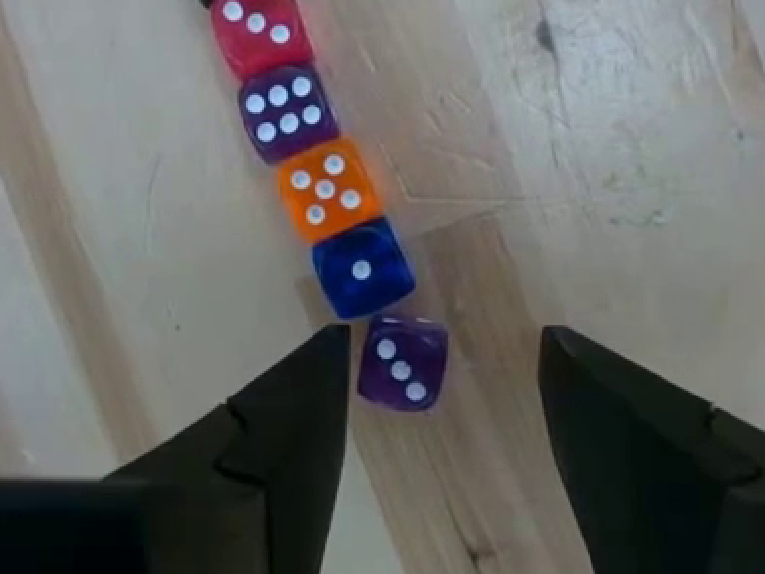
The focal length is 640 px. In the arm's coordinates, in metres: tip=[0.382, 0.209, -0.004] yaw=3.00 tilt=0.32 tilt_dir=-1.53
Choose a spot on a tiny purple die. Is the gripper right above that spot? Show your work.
Tiny purple die: at (403, 363)
Spot straight below the gripper: (449, 349)
Gap right in the image ≈ -0.008 m
Gap up in the image ≈ -0.002 m
Image right, in the arm's axes = (cos(yaw), sin(yaw)) = (cos(3.00), sin(3.00)) = (-0.990, 0.141)
Image up, in the arm's axes = (-sin(yaw), cos(yaw)) = (-0.141, -0.990)
Move = gap right * image right + gap up * image up = -0.008 * (-0.990, 0.141) + (-0.002) * (-0.141, -0.990) = (0.008, 0.001) m
Goal = tip + move = (0.382, 0.209) + (0.008, 0.001) = (0.390, 0.210) m
Length of the move = sqrt(0.008^2 + 0.001^2) = 0.008 m
Lined up (within 0.02 m)? 0.008 < 0.02, so yes
